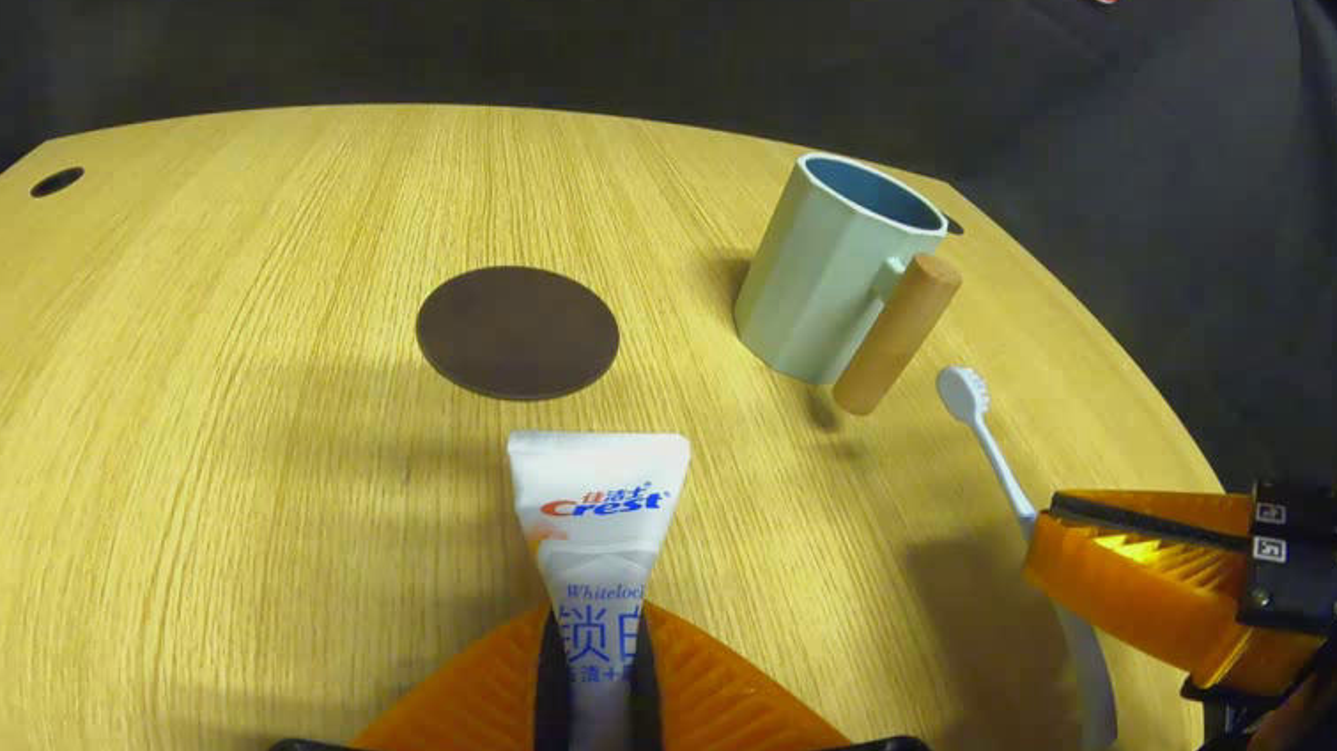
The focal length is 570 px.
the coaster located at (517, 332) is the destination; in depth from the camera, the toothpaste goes farther
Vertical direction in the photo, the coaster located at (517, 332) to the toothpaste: down.
